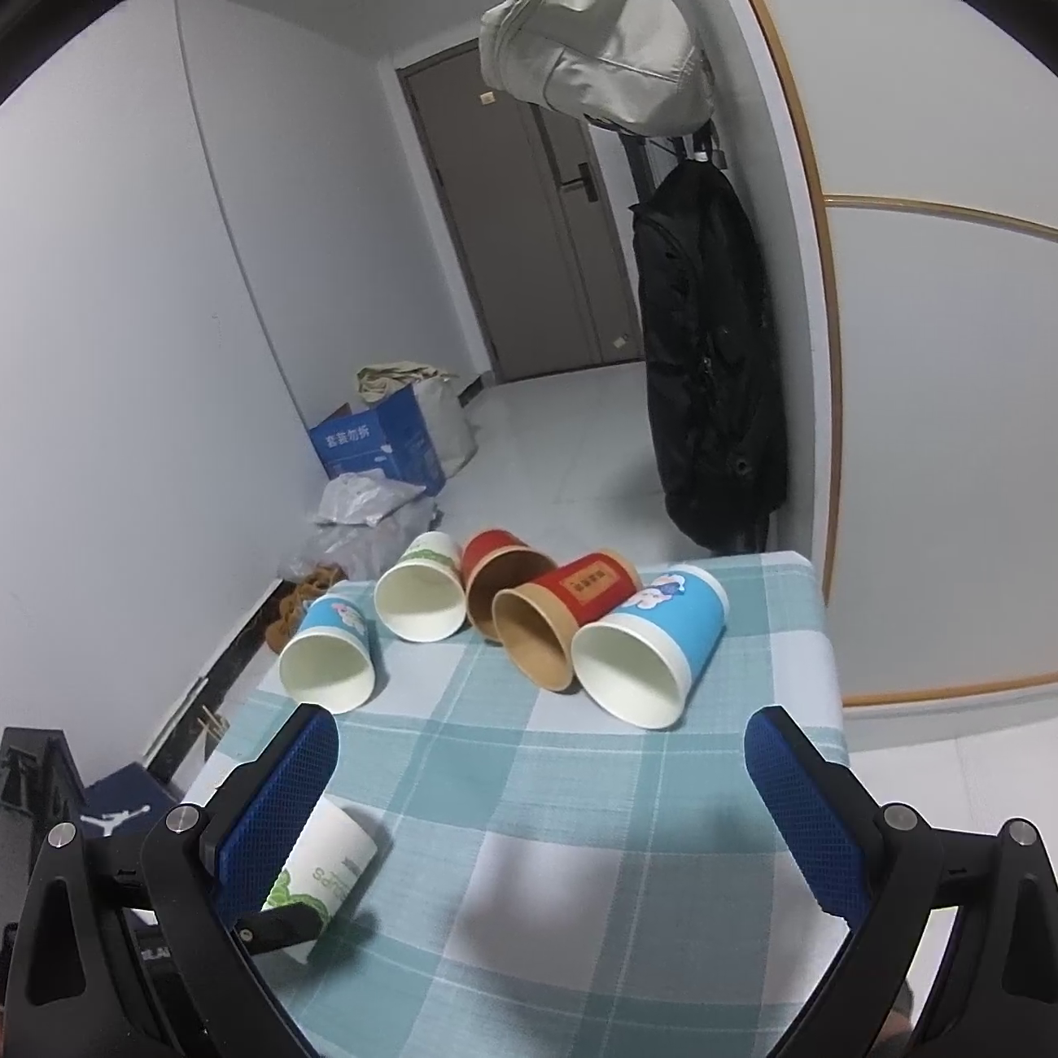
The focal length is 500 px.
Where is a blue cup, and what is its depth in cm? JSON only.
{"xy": [668, 633], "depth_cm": 24.6}
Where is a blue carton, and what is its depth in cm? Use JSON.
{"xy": [388, 435], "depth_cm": 142.2}
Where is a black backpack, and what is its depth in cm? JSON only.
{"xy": [704, 299], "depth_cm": 42.9}
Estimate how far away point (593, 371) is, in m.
2.44
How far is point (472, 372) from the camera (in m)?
2.60
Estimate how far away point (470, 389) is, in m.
2.56
